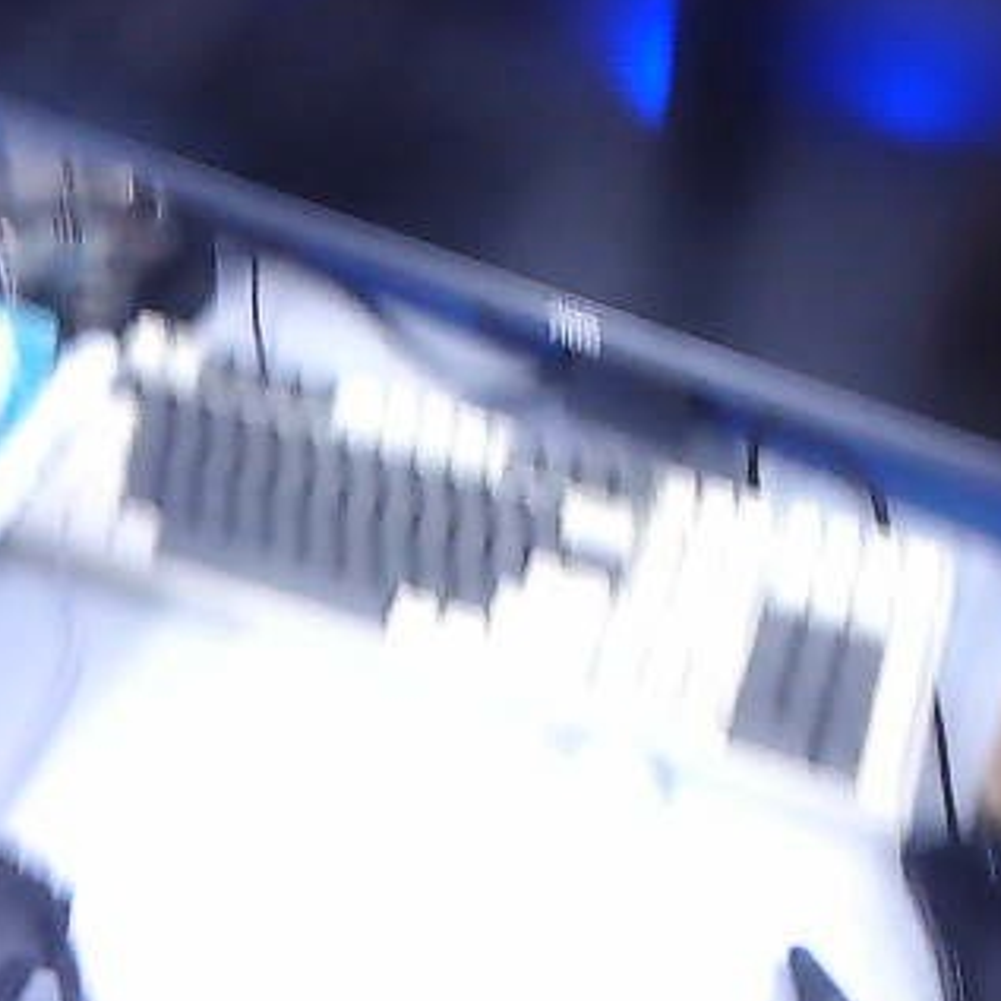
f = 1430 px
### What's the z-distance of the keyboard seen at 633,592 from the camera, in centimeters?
67.5

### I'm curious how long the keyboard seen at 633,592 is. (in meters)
0.431

